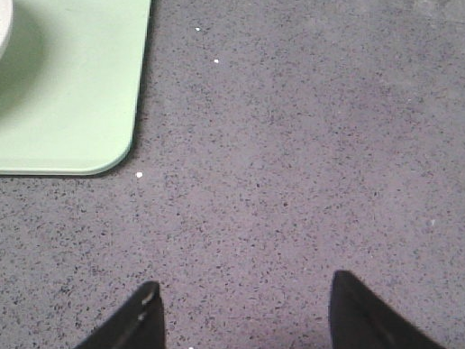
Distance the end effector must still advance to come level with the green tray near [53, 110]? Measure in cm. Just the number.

27.7

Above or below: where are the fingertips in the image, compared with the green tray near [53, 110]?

below

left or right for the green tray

left

